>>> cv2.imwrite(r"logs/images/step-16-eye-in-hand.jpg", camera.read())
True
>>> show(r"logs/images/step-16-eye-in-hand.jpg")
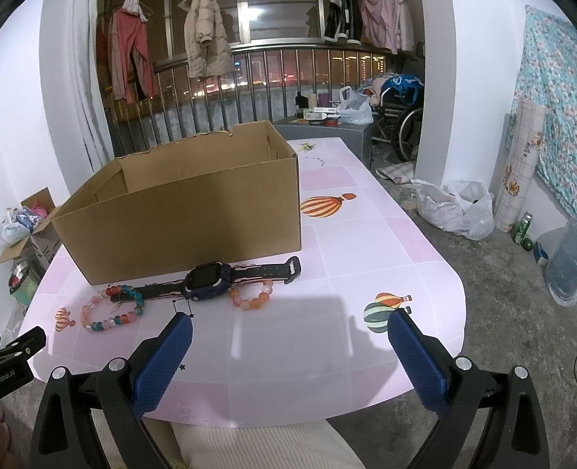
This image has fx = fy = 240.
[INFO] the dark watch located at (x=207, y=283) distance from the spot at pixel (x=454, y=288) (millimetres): 257
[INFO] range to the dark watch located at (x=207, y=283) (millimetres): 217
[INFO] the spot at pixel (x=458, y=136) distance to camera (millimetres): 960
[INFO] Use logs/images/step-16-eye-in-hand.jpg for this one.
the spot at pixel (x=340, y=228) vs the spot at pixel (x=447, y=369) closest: spot at pixel (x=447, y=369)
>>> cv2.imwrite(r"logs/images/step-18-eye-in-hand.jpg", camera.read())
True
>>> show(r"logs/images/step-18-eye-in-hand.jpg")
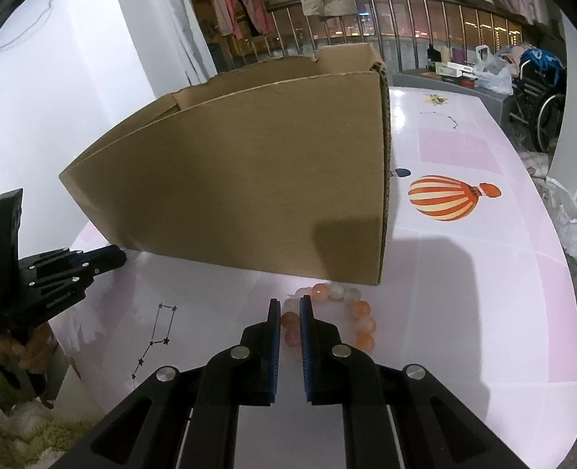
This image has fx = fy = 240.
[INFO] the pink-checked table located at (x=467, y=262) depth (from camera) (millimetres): 124
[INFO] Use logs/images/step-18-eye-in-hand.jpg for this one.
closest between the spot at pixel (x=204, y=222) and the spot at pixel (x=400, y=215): spot at pixel (x=204, y=222)
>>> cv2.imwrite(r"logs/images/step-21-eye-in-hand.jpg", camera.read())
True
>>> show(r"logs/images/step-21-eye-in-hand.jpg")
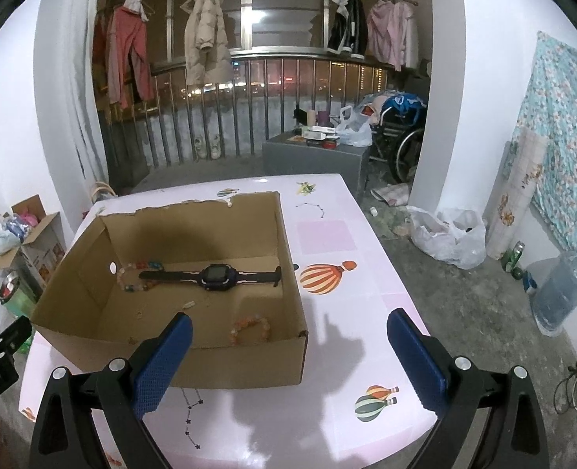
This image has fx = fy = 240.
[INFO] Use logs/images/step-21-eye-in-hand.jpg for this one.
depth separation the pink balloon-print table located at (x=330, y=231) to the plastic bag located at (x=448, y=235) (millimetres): 576
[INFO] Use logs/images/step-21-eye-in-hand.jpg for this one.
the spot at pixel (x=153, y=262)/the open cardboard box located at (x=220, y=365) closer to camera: open cardboard box located at (x=220, y=365)
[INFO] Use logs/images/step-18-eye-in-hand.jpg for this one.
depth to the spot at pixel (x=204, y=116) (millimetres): 78
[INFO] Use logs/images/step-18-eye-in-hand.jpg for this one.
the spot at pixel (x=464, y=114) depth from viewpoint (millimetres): 271
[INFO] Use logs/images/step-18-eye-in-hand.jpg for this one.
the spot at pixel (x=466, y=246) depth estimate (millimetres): 132
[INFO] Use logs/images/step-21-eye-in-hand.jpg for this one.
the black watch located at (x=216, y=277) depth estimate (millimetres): 330
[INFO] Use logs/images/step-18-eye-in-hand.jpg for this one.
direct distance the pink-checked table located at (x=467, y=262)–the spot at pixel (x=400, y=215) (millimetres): 61
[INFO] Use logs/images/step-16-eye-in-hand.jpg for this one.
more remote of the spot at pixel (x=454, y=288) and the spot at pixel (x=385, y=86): spot at pixel (x=385, y=86)
